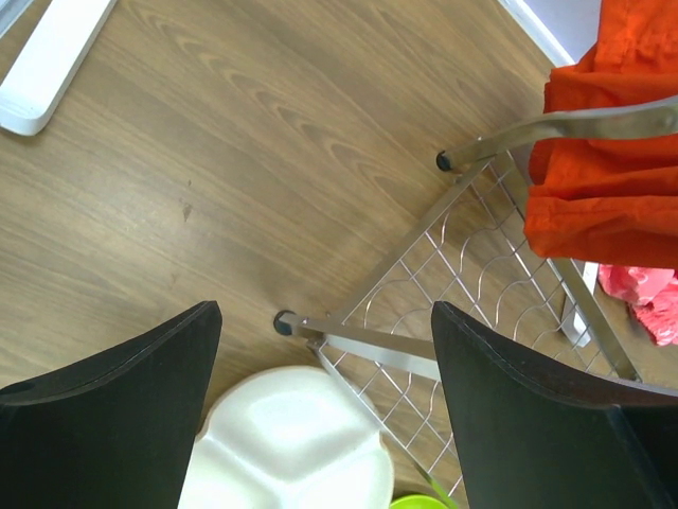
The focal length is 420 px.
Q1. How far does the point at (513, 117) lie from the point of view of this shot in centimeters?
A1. 53.7 centimetres

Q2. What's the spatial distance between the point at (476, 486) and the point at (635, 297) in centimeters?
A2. 60.9 centimetres

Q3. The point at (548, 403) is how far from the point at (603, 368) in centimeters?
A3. 64.5 centimetres

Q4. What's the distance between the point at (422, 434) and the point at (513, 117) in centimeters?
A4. 40.9 centimetres

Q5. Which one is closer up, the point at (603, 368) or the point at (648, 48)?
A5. the point at (648, 48)

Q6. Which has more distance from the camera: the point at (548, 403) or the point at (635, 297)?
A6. the point at (635, 297)

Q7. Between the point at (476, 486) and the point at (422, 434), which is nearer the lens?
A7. the point at (476, 486)

